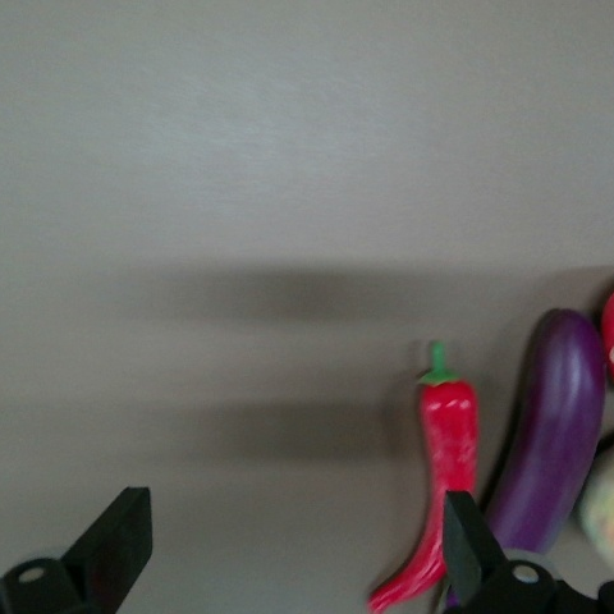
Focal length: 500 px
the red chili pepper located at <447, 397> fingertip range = 13 centimeters
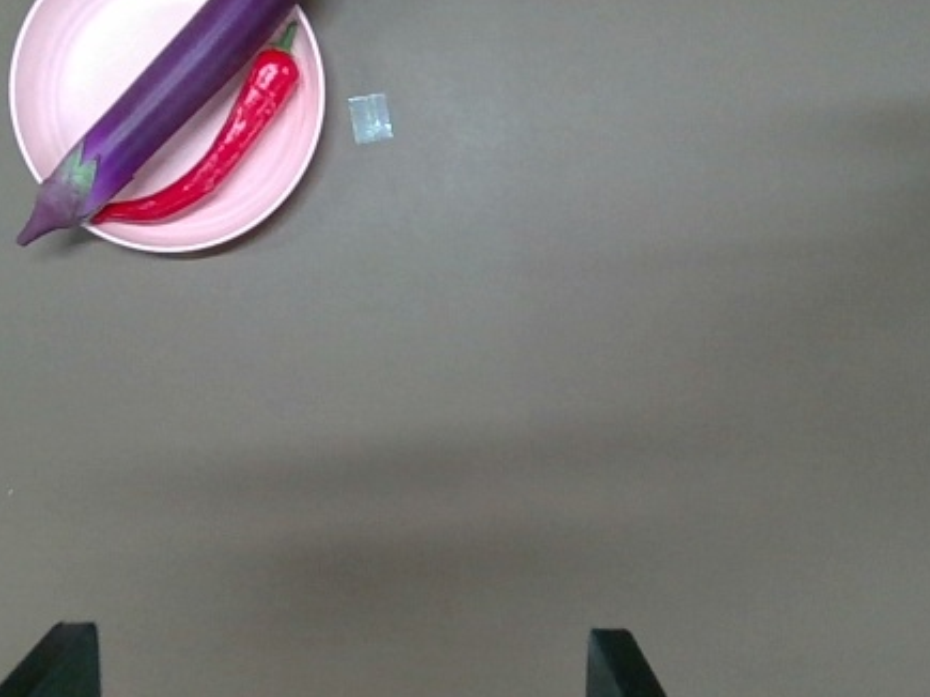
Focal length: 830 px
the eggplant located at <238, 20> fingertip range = 41 centimeters
